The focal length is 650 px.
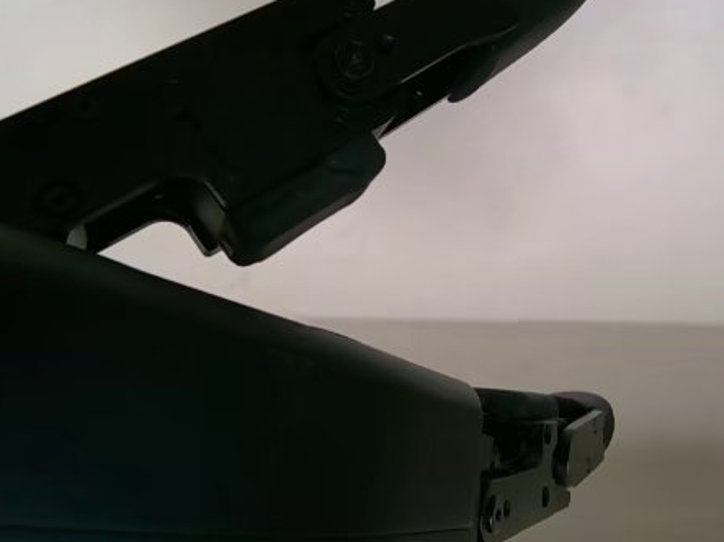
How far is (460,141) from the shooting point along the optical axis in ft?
1.335

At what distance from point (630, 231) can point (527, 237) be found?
3.44 inches

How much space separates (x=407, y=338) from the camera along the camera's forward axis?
0.696 metres

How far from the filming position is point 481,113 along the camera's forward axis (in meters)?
0.382

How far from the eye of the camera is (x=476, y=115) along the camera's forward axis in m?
0.384

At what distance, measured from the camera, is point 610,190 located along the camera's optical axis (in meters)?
0.462

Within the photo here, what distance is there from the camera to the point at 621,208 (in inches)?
19.08

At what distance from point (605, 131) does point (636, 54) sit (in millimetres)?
69

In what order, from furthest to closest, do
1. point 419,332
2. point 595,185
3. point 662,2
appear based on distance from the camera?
point 419,332 > point 595,185 > point 662,2

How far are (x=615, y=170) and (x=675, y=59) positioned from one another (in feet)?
0.367

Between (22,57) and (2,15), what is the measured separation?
0.095ft

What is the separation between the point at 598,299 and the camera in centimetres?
65.0

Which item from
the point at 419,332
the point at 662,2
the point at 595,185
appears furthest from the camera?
the point at 419,332

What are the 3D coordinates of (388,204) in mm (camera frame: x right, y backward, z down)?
(20, -478, -50)

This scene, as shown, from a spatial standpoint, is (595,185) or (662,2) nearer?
(662,2)

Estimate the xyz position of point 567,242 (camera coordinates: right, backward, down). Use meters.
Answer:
(0.176, -0.536, -0.024)

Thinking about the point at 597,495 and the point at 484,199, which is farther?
the point at 597,495

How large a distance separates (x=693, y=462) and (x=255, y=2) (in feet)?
2.384

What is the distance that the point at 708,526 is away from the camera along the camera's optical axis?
2.498 ft

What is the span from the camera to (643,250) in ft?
1.810

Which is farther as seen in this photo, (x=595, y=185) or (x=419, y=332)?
(x=419, y=332)

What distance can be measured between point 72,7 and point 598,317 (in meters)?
0.589

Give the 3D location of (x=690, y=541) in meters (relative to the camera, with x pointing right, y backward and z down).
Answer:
(0.398, -0.760, 0.329)
